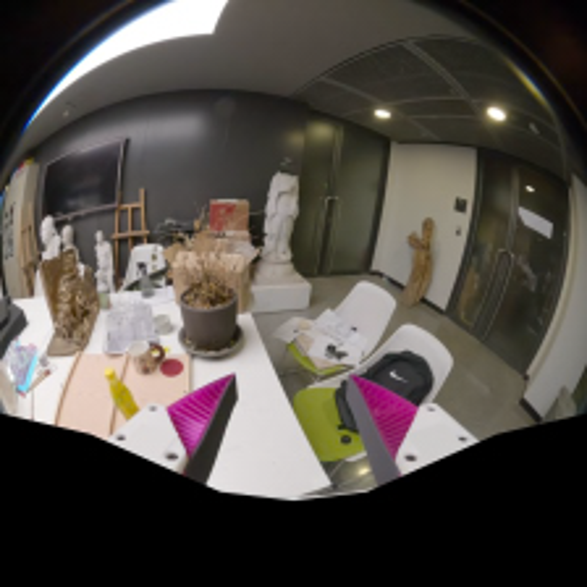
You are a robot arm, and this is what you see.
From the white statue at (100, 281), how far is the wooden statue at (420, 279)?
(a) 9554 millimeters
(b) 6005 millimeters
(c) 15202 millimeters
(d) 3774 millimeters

(d)

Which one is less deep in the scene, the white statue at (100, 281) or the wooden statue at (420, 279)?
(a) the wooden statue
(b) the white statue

(b)

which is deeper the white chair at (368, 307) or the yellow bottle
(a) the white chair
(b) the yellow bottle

(a)

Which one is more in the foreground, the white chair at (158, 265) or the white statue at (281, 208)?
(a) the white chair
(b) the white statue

(a)

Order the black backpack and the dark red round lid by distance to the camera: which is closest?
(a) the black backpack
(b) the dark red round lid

(b)

